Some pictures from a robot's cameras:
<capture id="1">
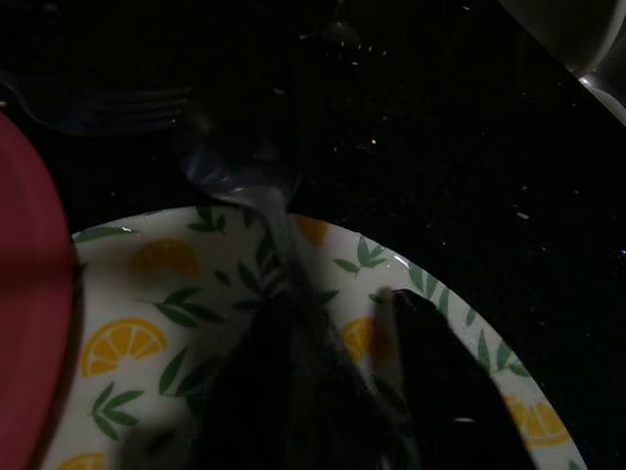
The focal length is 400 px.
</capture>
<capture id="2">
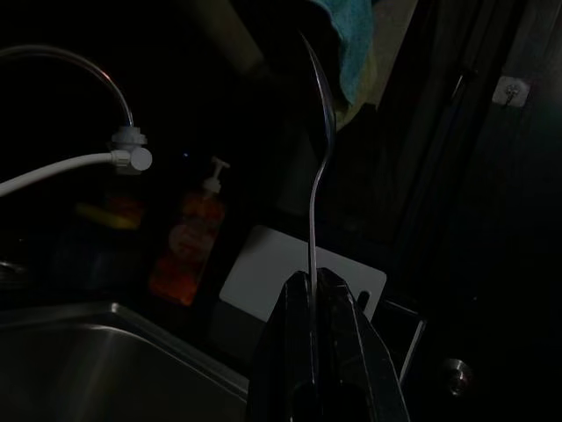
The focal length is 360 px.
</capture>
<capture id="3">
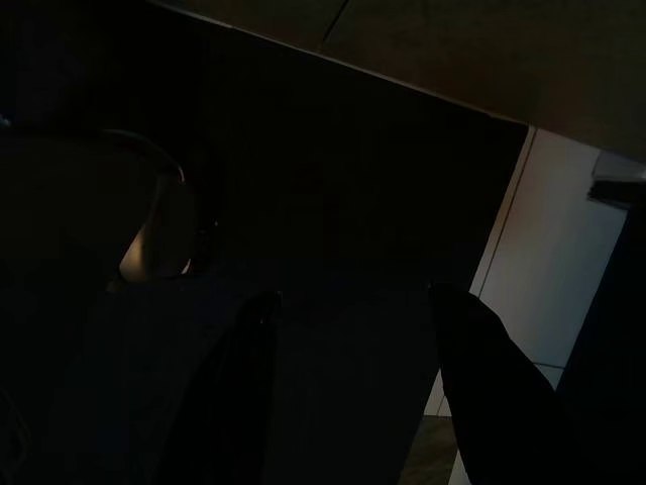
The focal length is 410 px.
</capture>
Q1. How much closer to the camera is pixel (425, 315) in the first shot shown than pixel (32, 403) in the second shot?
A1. 0.343 m.

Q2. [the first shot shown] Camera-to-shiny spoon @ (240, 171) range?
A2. About 0.130 m.

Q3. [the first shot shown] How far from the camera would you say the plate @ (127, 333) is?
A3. About 0.103 m.

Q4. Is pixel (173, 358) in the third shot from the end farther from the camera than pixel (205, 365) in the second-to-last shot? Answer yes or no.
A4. No.

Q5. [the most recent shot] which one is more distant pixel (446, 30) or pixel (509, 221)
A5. Pixel (509, 221).

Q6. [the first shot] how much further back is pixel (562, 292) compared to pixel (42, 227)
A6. About 0.053 m.

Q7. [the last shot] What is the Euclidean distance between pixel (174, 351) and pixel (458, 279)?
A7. About 0.496 m.

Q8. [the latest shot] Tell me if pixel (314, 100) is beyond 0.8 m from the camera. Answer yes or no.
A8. No.

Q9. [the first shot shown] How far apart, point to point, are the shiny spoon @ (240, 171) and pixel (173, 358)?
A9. About 0.060 m.

